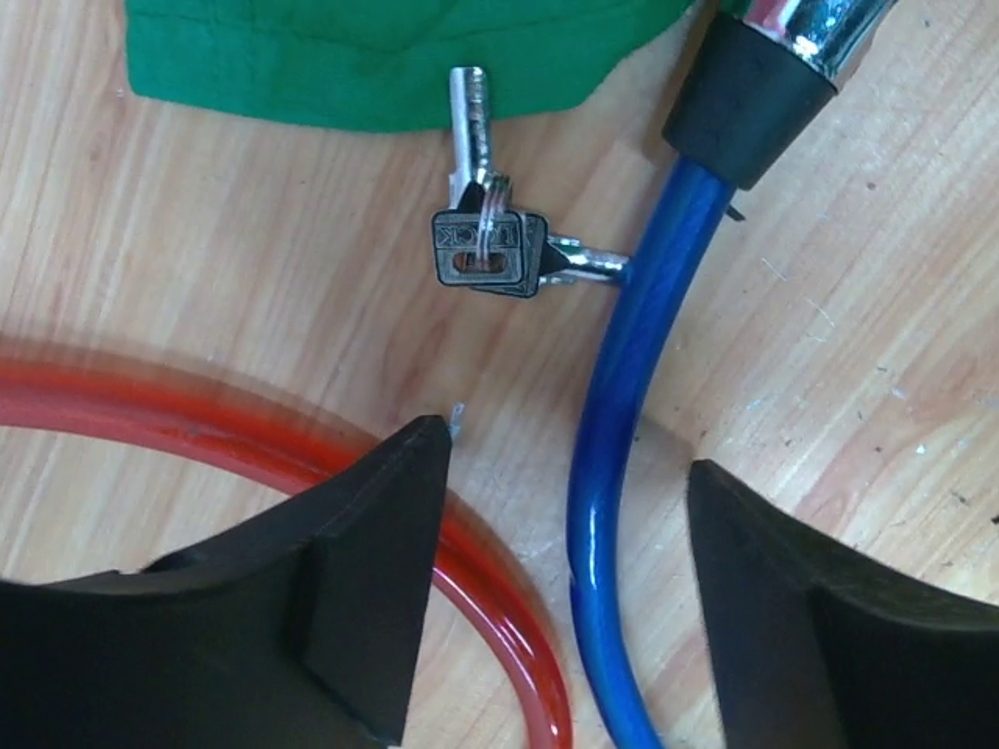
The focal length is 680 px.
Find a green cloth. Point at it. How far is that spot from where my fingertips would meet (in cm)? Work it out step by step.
Where the fingertips would meet: at (556, 465), depth ~ 14.9 cm
Green cloth: at (330, 63), depth ~ 12.3 cm
Forward = object depth - fingertip depth = 12.3 - 14.9 = -2.6 cm
Right of the fingertips ~ -4.1 cm
Down from the fingertips ~ -7.7 cm
Total distance = sqrt(forward**2 + right**2 + down**2) = sqrt((-2.6)**2 + (-4.1)**2 + (-7.7)**2) = 9.1 cm
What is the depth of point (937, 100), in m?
0.126
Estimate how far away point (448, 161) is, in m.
0.132
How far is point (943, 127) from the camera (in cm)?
12.8
